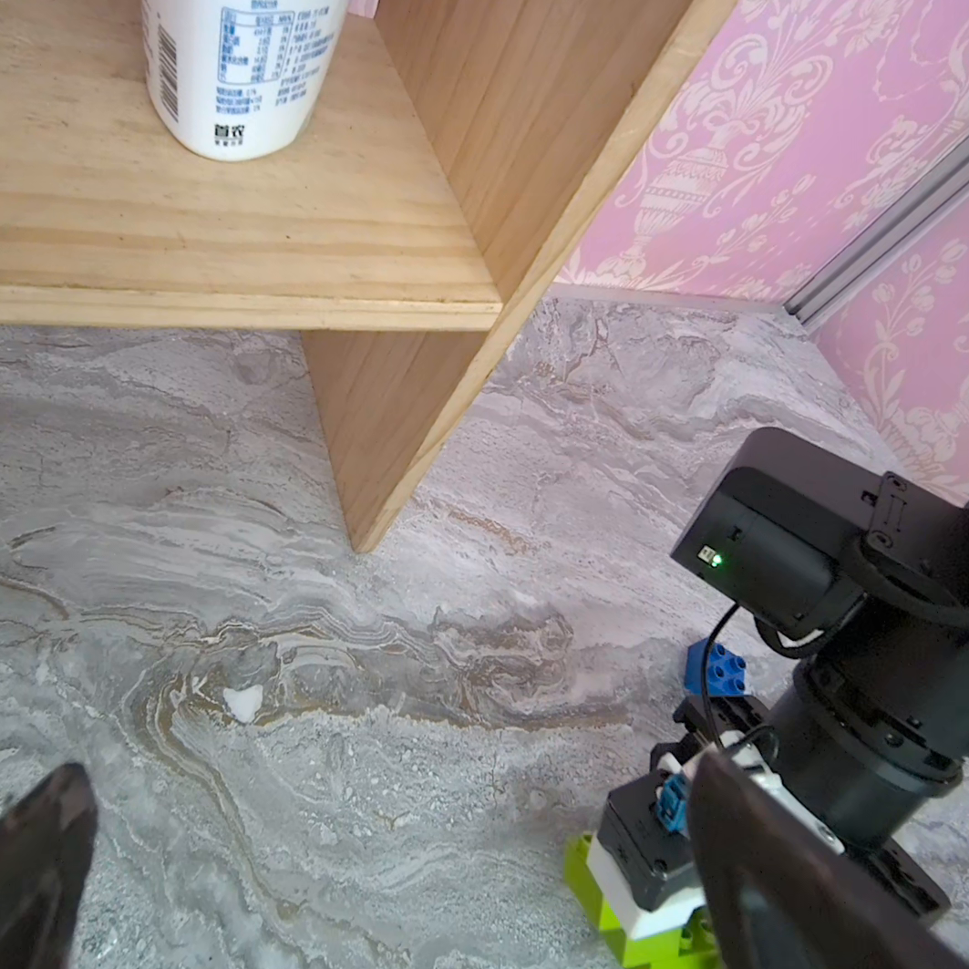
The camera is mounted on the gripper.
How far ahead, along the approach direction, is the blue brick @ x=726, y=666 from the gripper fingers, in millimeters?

252

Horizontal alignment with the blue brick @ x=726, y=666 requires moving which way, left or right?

right

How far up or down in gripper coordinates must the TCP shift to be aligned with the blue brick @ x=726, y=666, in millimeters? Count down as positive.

238

